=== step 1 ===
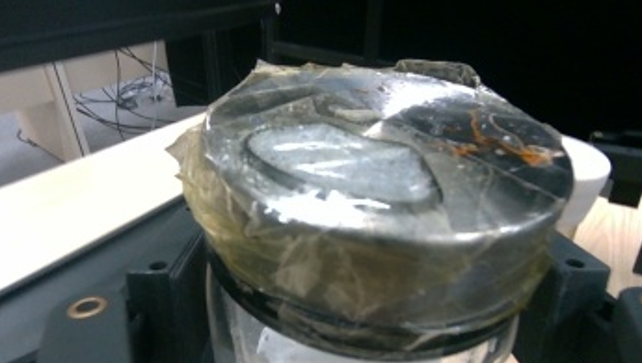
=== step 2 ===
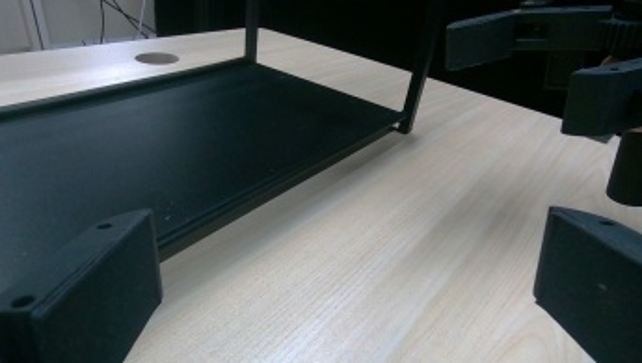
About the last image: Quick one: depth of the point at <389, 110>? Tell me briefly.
Somewhere near 36.4 cm.

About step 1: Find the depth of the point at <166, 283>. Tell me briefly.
I'd say 6.8 cm.

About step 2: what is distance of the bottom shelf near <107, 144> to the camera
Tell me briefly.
26.0 cm, roughly.

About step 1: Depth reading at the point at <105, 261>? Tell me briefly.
The depth is 31.8 cm.

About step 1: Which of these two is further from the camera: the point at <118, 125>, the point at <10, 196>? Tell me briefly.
The point at <118, 125>, by depth.

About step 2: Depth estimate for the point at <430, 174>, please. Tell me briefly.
Around 30.0 cm.

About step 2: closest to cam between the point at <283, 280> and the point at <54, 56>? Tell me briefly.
The closer one is the point at <283, 280>.

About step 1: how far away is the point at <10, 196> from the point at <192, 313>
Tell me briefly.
About 45.5 cm, straight-line.

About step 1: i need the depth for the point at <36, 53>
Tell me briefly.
Estimated at 24.9 cm.

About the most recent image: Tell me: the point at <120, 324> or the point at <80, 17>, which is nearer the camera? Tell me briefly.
It looks like the point at <120, 324> is nearer.

